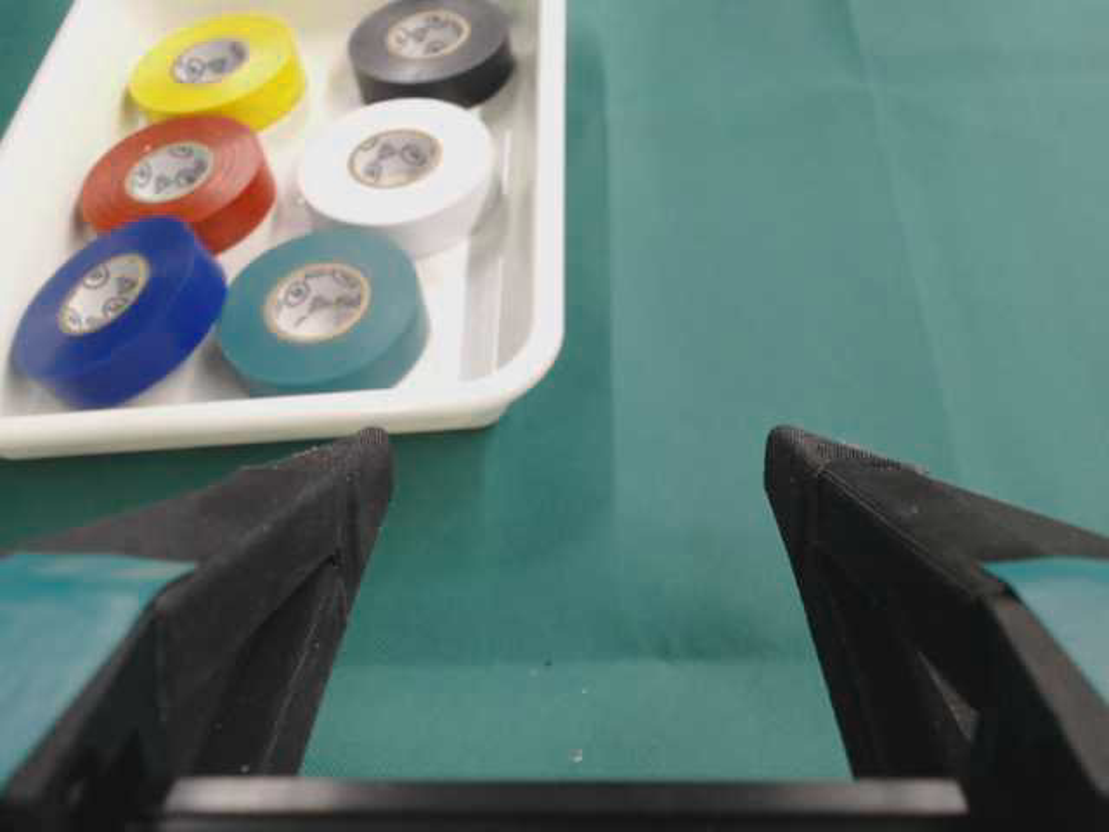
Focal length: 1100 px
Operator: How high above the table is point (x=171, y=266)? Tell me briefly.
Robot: It's 37 mm up.
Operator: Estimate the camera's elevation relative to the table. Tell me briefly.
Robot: The camera is at 282 mm.
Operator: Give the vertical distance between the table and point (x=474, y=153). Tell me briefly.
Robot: It's 21 mm up.
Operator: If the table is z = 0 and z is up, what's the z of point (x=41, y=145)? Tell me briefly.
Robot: It's 35 mm up.
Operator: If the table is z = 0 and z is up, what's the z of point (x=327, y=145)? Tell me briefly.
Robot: It's 22 mm up.
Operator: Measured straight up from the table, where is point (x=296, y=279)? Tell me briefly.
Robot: It's 21 mm up.
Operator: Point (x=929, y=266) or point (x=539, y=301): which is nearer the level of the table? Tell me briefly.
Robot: Point (x=929, y=266) is lower.
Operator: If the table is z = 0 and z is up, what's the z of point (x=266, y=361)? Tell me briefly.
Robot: Its height is 20 mm.
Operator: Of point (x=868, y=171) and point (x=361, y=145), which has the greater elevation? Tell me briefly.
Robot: It's point (x=361, y=145).
